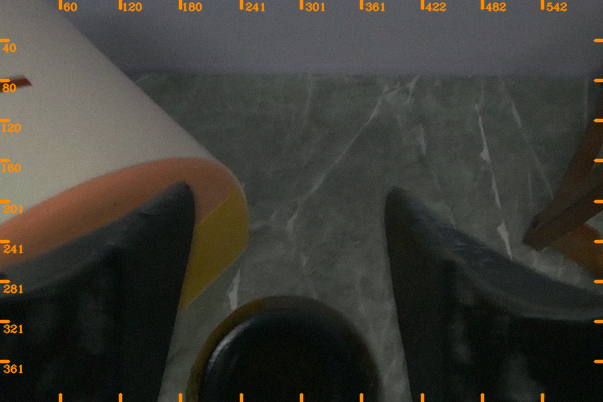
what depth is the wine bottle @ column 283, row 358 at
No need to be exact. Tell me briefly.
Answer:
89 mm from the camera.
